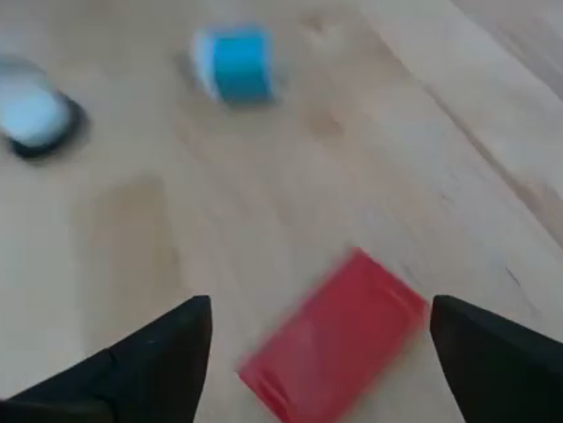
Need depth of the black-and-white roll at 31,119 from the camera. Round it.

roughly 22 centimetres

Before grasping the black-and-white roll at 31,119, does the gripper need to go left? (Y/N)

Y

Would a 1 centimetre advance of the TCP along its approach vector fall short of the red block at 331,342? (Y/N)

Y

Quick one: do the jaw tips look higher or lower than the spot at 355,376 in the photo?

higher

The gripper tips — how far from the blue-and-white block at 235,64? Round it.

roughly 14 centimetres

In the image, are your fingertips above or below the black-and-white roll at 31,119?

below

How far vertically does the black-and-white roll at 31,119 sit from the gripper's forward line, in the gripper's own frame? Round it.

up by 4 centimetres

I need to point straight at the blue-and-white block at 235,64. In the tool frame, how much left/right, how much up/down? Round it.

left by 3 centimetres, then up by 6 centimetres

